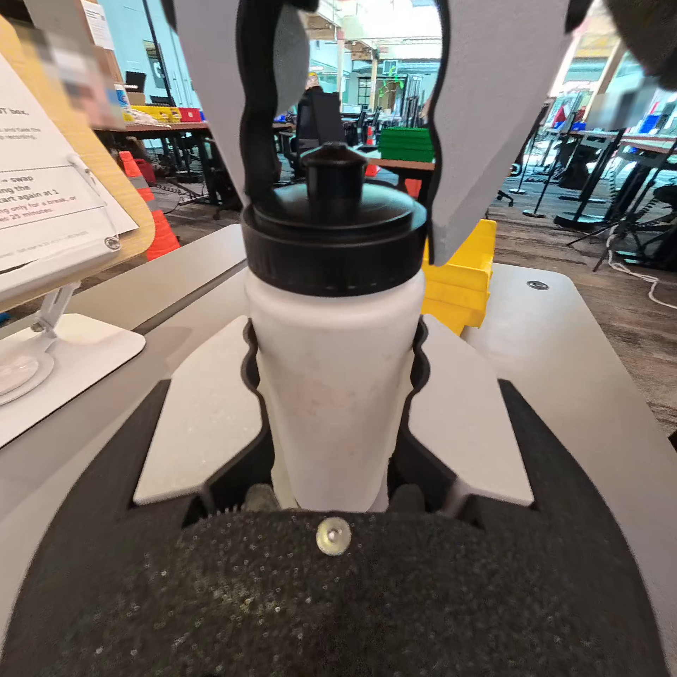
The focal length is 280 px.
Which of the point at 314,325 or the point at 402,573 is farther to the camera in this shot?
the point at 314,325

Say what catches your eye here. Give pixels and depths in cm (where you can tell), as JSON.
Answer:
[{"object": "grey table", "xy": [549, 366], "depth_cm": 34.1}, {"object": "black lid", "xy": [333, 249], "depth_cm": 7.7}, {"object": "orange cone", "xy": [157, 227]}, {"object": "white bottle", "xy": [337, 384], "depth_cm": 10.6}, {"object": "sheet holder", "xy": [55, 183], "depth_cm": 25.1}, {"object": "yellow bin", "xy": [458, 285], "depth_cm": 32.9}]

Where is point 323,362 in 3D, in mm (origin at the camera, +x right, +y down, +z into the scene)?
(-5, 8, 99)

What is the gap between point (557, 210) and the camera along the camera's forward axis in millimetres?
3554

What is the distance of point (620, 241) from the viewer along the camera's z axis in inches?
105.36

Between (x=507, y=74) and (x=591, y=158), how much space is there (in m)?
5.957

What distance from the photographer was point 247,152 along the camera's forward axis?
0.311 ft

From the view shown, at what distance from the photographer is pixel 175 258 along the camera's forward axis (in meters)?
0.552

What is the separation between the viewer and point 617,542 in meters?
0.052

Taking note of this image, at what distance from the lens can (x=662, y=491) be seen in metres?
0.229

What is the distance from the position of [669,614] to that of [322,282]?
11.36 inches

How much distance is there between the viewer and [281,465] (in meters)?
0.238

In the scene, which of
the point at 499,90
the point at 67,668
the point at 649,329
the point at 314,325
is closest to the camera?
the point at 67,668

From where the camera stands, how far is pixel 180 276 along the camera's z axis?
19.47 inches

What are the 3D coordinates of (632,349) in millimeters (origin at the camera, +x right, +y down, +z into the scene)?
(1491, 56, 1443)

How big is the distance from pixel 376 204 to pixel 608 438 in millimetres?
329

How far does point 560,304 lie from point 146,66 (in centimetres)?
666.0

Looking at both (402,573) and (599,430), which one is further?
(599,430)
